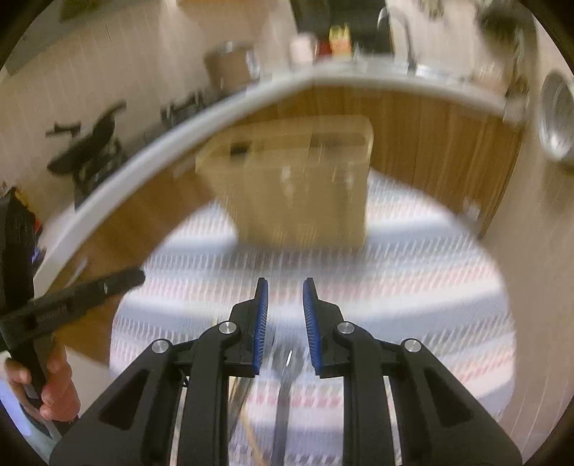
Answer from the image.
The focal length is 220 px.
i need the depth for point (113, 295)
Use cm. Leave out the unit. 13.9
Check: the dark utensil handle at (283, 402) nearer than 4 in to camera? nope
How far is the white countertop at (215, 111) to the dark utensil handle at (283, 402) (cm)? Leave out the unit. 75.1
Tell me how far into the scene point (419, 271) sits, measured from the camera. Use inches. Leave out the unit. 9.7
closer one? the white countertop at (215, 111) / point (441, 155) white countertop at (215, 111)
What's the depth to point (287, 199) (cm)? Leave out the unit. 23.2
